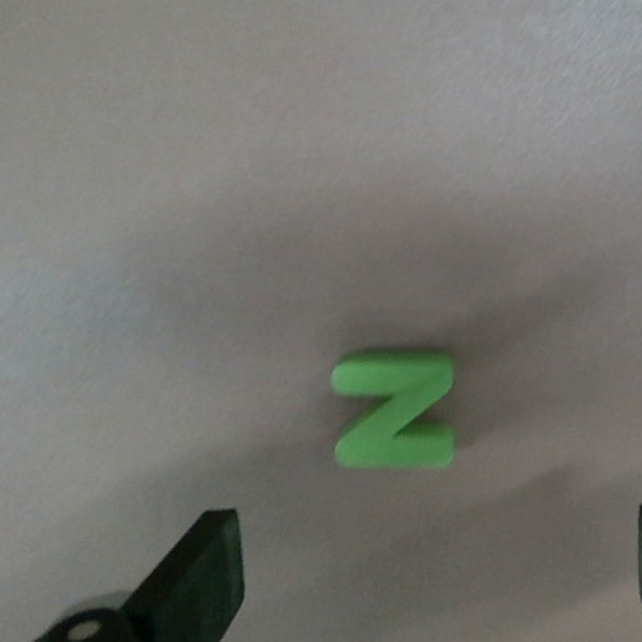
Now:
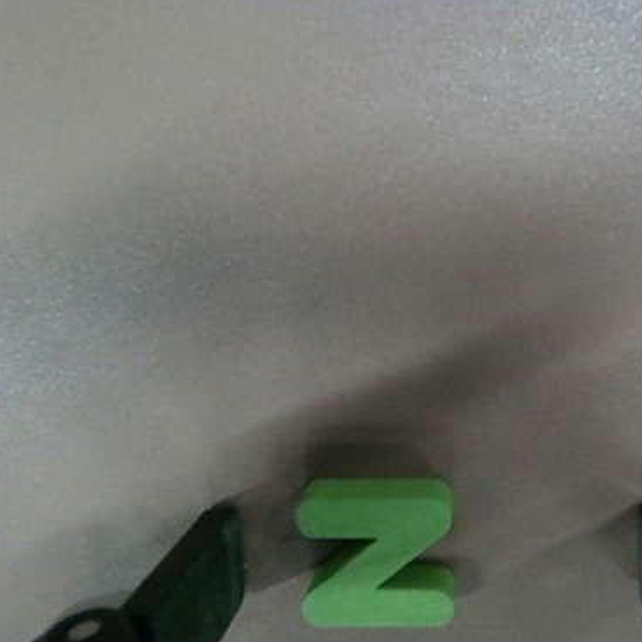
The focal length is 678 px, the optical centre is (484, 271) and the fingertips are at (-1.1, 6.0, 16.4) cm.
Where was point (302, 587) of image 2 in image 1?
[335, 435]
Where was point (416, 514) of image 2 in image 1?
[425, 376]
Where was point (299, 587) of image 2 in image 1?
[332, 435]
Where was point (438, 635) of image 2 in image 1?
[440, 476]
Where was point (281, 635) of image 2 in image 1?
[317, 478]
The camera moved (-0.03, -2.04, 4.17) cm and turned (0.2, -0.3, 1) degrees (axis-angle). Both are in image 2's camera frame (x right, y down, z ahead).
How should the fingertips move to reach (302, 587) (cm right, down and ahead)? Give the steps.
Same point in image 1: (335, 435)
Lens distortion: small
With the camera's turn undone = (335, 435) rotated by (-0.2, 0.3, -1) degrees = (341, 440)
Parallax in y = 440 − 587 = -147 px
Pixels from centre = 440 − 271 = 169 px
Depth = (focal length × move down − pixels from centre × move ahead) / parallax = (678 × (-2.04) − 169 × 4.17) / (-147) = (-1383.12 − 704.73) / (-147) = -2087.85 / (-147) = 14.2 cm
Right of the camera = (x − centre x) × depth / focal length = (302 − 484) × 14.2 / 678 = -3.8 cm
Down from the camera = (y − centre y) × depth / focal length = (587 − 271) × 14.2 / 678 = 6.6 cm
Offset = (right, down, depth) − fingertips = (-3.8, 6.6, 14.2) − (-1.1, 6.0, 16.4) = (-2.7, 0.6, -2.2) cm
Between the fingers? maybe
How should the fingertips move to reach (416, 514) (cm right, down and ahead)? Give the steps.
Same point in image 1: (425, 376)
Lens distortion: small
With the camera's turn undone = (425, 376) rotated by (-0.2, 0.3, -1) degrees = (430, 379)
Parallax in y = 379 − 514 = -135 px
Pixels from centre = 379 − 271 = 108 px
Depth = (focal length × move down − pixels from centre × move ahead) / parallax = (678 × (-2.04) − 108 × 4.17) / (-135) = (-1383.12 − 450.36) / (-135) = -1833.48 / (-135) = 13.6 cm
Right of the camera = (x − centre x) × depth / focal length = (416 − 484) × 13.6 / 678 = -1.4 cm
Down from the camera = (y − centre y) × depth / focal length = (514 − 271) × 13.6 / 678 = 4.9 cm
Offset = (right, down, depth) − fingertips = (-1.4, 4.9, 13.6) − (-1.1, 6.0, 16.4) = (-0.3, -1.1, -2.8) cm
Between the fingers? maybe
